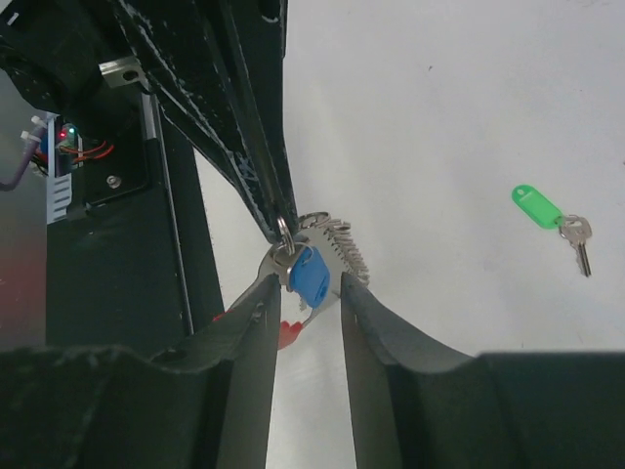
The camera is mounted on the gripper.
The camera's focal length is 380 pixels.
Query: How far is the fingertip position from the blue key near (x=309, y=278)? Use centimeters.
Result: Straight-line range from the fingertips to the blue key near (x=309, y=278): 1.9 cm.
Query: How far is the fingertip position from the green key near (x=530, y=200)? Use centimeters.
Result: Straight-line range from the fingertips to the green key near (x=530, y=200): 27.3 cm.
